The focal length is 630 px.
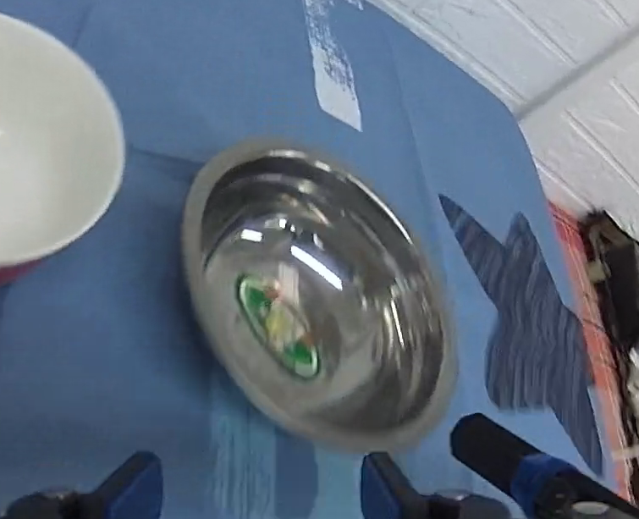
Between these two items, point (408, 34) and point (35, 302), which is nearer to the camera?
point (35, 302)

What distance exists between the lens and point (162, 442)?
0.228 meters

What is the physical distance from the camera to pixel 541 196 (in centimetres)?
60.8

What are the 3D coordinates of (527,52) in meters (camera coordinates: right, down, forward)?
(0.224, -0.225, 0.631)

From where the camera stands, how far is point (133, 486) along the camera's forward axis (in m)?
0.113

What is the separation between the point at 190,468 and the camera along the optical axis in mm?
230

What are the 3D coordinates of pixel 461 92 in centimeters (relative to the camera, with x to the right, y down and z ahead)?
(14.0, -16.5, 59.7)

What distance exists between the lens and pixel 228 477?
0.239 m

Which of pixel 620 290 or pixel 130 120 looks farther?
pixel 620 290

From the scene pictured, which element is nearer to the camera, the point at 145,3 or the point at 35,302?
the point at 35,302

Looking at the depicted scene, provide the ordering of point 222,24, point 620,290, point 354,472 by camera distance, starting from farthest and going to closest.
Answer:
point 620,290, point 222,24, point 354,472

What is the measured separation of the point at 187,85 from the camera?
1.117 feet

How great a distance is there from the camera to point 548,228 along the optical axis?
0.578 m

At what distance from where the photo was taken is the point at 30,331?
21.5 centimetres

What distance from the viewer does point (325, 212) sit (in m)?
0.301

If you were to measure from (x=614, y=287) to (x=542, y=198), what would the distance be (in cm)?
27.5

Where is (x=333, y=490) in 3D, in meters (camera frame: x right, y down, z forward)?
(0.007, 0.103, 0.269)

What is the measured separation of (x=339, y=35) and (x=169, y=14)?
0.565 feet

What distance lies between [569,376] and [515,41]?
1.167ft

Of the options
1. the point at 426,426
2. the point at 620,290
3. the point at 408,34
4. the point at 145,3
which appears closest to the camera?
the point at 426,426

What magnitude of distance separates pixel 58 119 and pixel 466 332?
0.916ft

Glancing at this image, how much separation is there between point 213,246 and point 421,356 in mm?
110
